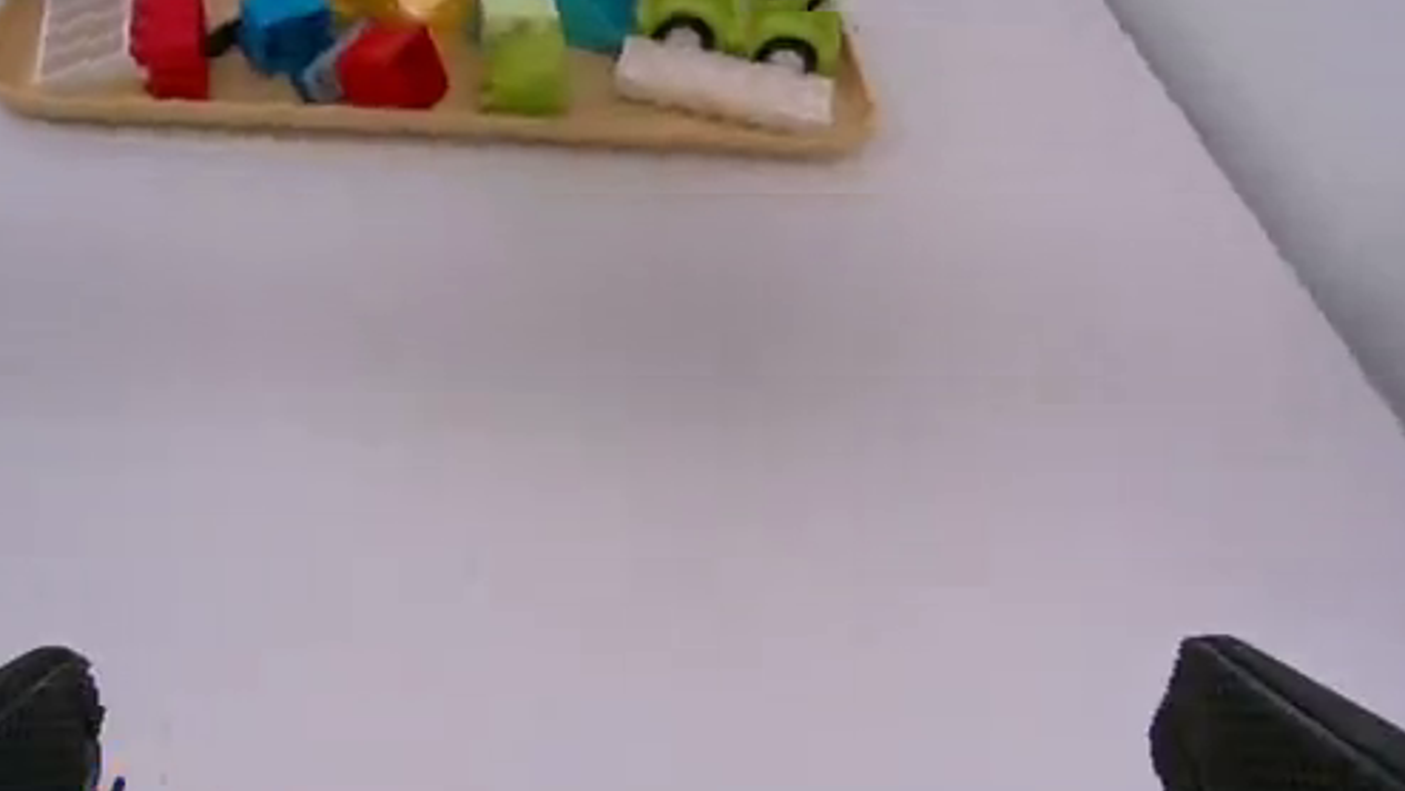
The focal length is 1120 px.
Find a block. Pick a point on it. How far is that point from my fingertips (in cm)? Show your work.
Where the fingertips would meet: at (637, 706), depth ≈ 9.5 cm
Block: at (703, 83), depth ≈ 48.9 cm
Forward = object depth - fingertip depth = 48.9 - 9.5 = 39.4 cm
Right of the fingertips ≈ 3.2 cm
Down from the fingertips ≈ -12.8 cm
Distance = √(forward² + right² + down²) = √(39.4² + 3.2² + (-12.8)²) = 41.6 cm
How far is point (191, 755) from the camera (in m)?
0.285
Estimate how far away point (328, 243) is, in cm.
41.4
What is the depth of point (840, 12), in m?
0.579
